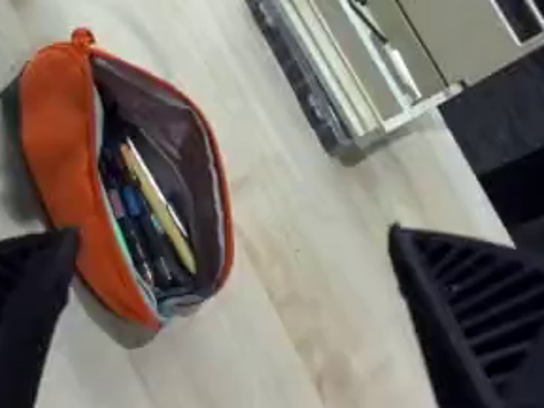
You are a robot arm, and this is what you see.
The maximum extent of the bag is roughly 217 mm.
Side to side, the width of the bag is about 131 mm.
